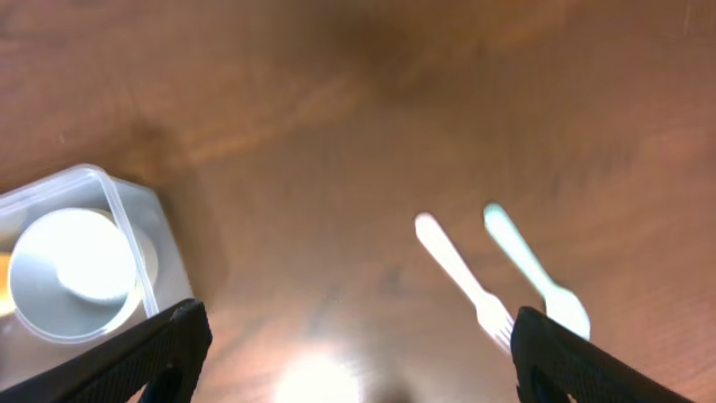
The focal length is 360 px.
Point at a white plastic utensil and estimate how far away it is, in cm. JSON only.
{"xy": [565, 308], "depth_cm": 37.8}
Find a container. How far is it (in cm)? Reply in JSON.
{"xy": [81, 188], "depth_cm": 32.9}
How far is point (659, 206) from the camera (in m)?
0.385
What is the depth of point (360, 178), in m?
0.400
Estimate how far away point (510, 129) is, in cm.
39.9
